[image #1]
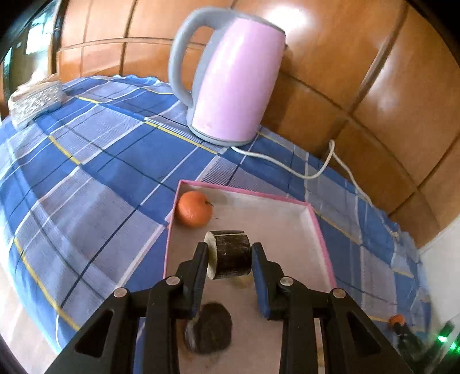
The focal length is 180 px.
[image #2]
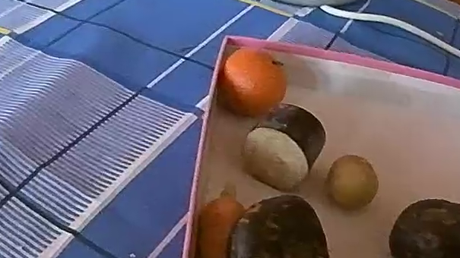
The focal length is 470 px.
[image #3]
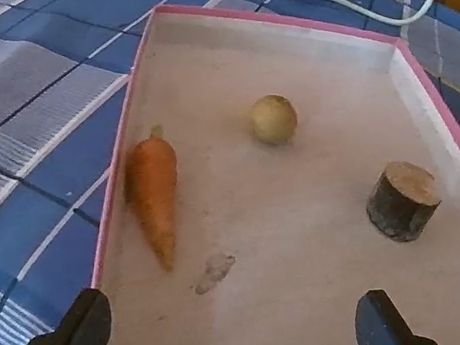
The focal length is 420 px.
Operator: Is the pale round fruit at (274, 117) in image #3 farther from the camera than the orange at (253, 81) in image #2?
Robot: No
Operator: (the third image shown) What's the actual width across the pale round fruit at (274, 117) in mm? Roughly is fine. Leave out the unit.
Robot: 26
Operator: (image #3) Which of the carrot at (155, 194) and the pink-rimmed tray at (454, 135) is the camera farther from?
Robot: pink-rimmed tray
